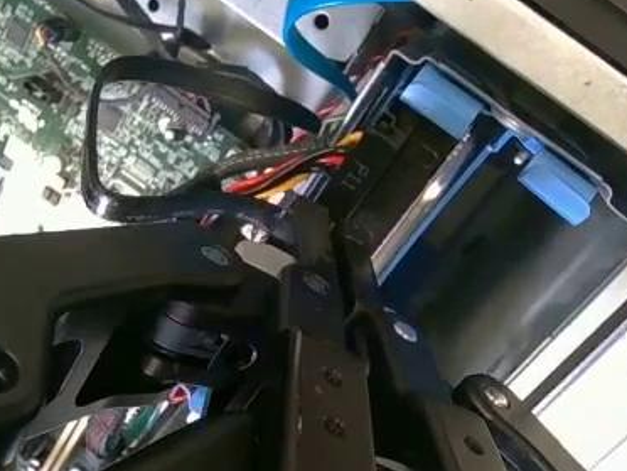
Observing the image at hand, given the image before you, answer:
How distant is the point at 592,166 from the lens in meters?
0.15

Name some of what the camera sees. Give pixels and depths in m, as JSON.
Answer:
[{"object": "black plug", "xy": [351, 181], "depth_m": 0.161}]

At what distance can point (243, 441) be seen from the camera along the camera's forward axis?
84 mm

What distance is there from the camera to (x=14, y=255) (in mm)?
88

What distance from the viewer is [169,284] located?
0.331 ft

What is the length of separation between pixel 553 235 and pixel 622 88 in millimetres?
85

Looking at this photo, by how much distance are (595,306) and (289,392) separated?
8.5 centimetres

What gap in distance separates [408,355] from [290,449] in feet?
0.14

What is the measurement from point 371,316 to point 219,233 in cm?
3.2

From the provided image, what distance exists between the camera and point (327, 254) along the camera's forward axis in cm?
13.5

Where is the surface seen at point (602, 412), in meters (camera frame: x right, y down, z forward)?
(0.141, 0.087, 0.324)

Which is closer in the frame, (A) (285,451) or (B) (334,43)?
(A) (285,451)

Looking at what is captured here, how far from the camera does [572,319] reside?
147 millimetres

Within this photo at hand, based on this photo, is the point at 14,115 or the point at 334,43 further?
the point at 14,115

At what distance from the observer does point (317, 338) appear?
0.341 ft

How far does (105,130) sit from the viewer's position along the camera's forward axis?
1.064 feet

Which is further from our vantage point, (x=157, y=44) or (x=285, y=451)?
(x=157, y=44)

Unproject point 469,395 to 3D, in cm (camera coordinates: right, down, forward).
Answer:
(2.7, 2.8, 11.5)
